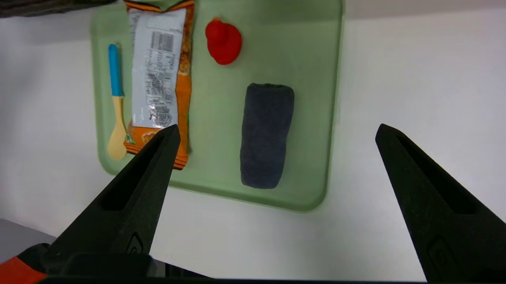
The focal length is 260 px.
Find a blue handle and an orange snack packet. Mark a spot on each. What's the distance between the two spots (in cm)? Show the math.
Blue handle: at (113, 50), depth: about 38.3 cm
Orange snack packet: at (139, 134), depth: about 34.3 cm
Gap in the image plane: about 14.1 cm
Depth gap = 38.3 - 34.3 = 4.0 cm
Straight-line distance = sqrt(gap in the image plane^2 + depth gap^2) = sqrt(14.1^2 + 4.0^2) = 14.7 cm
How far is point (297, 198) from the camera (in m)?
0.327
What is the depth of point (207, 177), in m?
0.372
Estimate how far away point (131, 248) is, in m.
0.071
